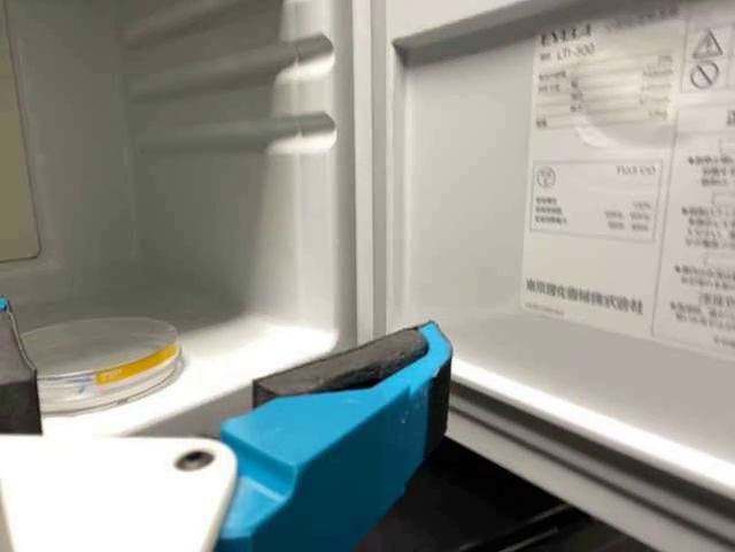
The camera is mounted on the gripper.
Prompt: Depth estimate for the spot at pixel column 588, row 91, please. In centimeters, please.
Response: Approximately 18.7 cm.

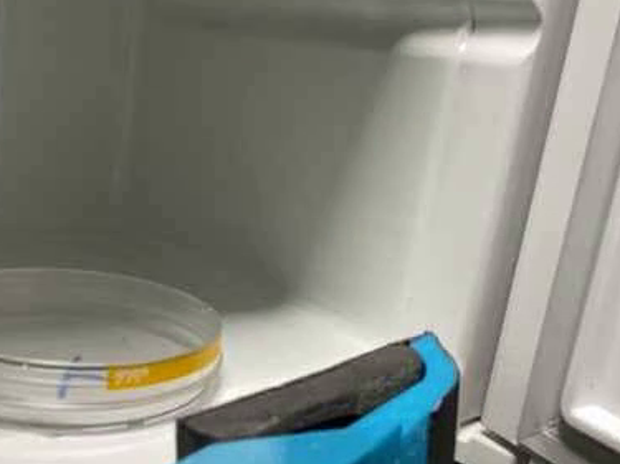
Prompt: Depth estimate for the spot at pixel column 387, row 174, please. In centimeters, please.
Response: Approximately 29.8 cm.

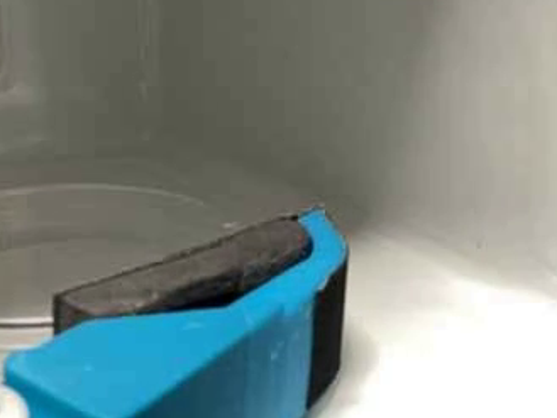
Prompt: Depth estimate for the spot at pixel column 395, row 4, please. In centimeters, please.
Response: Approximately 22.1 cm.

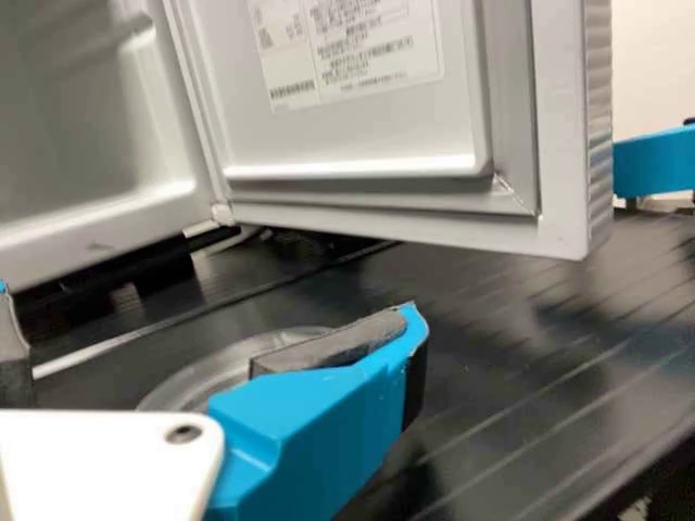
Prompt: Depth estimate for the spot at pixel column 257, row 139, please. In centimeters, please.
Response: Approximately 35.6 cm.

